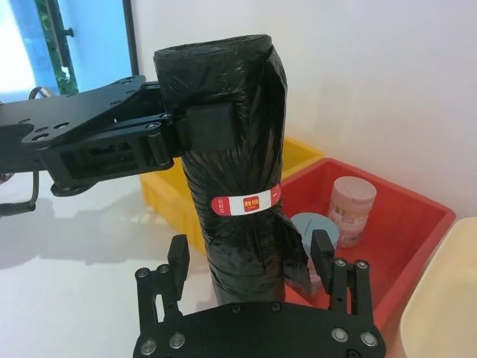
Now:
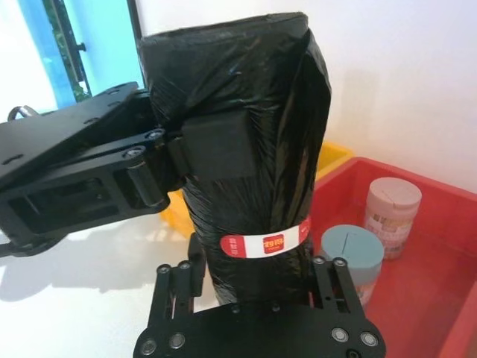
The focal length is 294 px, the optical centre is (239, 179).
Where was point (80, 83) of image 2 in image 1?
[63, 69]
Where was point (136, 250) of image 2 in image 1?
[121, 229]
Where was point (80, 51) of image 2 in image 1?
[67, 36]
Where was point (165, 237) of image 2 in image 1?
[149, 220]
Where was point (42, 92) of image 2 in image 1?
[21, 74]
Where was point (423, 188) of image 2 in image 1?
[378, 187]
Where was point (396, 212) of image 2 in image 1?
[354, 206]
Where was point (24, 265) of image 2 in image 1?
[12, 238]
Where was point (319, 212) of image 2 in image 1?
[290, 204]
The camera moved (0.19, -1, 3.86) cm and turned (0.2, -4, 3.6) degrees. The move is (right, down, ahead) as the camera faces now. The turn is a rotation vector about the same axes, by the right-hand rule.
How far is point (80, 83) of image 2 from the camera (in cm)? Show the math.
Match in image 1: (63, 69)
Lens distortion: small
Corrected for the turn = (63, 69) rotated by (-0.2, 4, -3.6) degrees = (84, 85)
Disparity in x = 84 - 80 = 4 px, too small to triangulate
Depth ≈ 138.2 cm
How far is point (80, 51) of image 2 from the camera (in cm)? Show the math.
Match in image 1: (67, 36)
Lens distortion: small
Corrected for the turn = (67, 36) rotated by (-0.2, 4, -3.6) degrees = (86, 53)
Disparity in x = 86 - 80 = 6 px, too small to triangulate
Depth ≈ 129.9 cm
